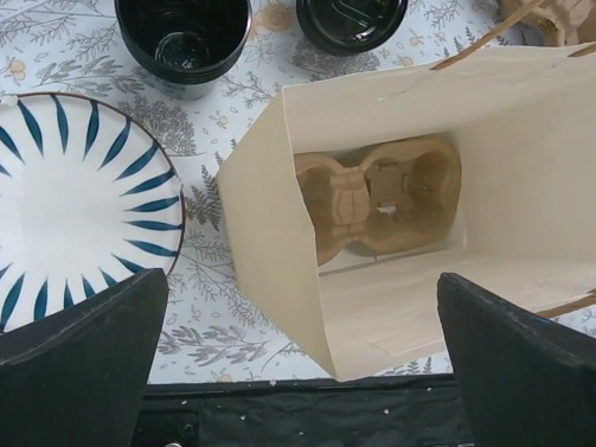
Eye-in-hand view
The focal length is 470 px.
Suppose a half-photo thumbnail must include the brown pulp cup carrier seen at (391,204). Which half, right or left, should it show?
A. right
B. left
A
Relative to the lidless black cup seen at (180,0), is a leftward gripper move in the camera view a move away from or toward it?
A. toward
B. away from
A
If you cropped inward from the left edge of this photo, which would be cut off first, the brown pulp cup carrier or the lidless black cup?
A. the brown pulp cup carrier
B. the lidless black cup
B
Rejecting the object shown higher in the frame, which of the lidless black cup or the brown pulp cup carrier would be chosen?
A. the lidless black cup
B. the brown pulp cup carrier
B
